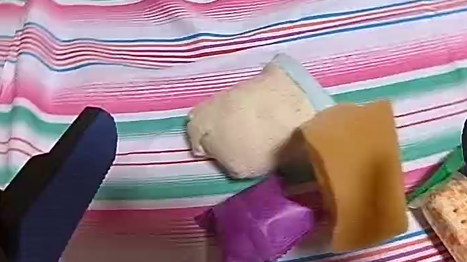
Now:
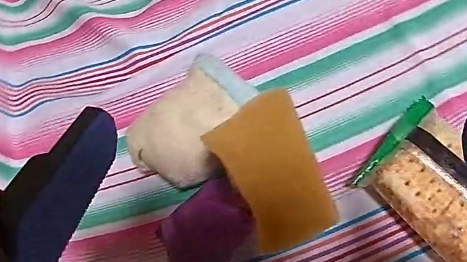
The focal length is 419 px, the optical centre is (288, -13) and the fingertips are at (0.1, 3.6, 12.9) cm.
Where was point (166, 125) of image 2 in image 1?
[239, 114]
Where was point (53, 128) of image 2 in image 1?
[99, 92]
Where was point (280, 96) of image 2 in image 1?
[389, 105]
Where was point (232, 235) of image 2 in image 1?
[294, 231]
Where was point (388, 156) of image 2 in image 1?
[440, 184]
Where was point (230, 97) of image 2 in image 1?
[309, 101]
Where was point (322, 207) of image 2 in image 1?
[401, 214]
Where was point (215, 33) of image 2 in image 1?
[287, 38]
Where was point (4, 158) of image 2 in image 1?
[37, 109]
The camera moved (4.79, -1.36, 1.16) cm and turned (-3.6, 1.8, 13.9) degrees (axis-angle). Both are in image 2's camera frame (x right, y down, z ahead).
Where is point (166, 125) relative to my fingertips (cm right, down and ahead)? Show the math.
Match in image 1: (239, 114)
Lens distortion: too large to triangulate
Depth ≈ 20.3 cm
Right of the camera ≈ -6.4 cm
Down from the camera ≈ 7.2 cm
From the fingertips = (right, down, depth) − fingertips = (-6.4, 7.2, 20.3) − (0.1, 3.6, 12.9) = (-6.5, 3.6, 7.4) cm
Between the fingers? no
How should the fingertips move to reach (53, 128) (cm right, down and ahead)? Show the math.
Match in image 1: (99, 92)
Lens distortion: too large to triangulate
Depth ≈ 24.9 cm
Right of the camera ≈ -16.6 cm
Down from the camera ≈ 9.9 cm
From the fingertips = (right, down, depth) − fingertips = (-16.6, 9.9, 24.9) − (0.1, 3.6, 12.9) = (-16.7, 6.3, 12.0) cm
Between the fingers? no
